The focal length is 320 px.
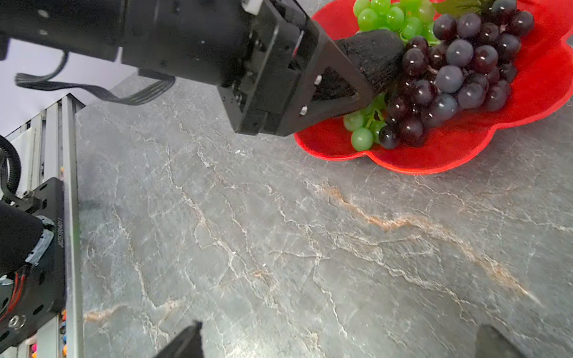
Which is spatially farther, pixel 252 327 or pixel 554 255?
pixel 252 327

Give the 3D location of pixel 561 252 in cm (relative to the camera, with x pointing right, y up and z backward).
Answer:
(17.4, -4.4, -17.7)

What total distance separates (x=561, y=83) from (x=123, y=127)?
51.3 cm

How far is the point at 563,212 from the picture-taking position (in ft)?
0.611

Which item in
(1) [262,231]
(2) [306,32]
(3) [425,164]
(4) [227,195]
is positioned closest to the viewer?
(2) [306,32]

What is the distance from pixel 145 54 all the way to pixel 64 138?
1.497ft

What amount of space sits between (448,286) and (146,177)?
0.345 m

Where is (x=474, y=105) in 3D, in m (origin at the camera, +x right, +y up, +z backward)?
(0.134, 0.049, -0.204)

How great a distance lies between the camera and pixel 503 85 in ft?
0.711

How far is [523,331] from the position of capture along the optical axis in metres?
0.168

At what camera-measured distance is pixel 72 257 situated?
382 mm

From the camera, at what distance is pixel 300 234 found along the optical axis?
27.0cm

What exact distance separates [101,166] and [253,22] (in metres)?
0.368

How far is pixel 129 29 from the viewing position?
15.5 cm

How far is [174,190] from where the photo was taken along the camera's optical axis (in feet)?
1.213

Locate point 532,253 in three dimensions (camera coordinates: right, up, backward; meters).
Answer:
(0.160, -0.046, -0.184)

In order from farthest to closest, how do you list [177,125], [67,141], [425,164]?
[67,141]
[177,125]
[425,164]

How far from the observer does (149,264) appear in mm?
327

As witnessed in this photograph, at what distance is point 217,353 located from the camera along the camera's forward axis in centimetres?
25.0

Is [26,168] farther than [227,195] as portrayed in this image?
Yes

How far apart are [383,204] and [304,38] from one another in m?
0.137

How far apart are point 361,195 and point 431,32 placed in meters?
0.151

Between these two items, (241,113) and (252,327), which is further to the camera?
(252,327)
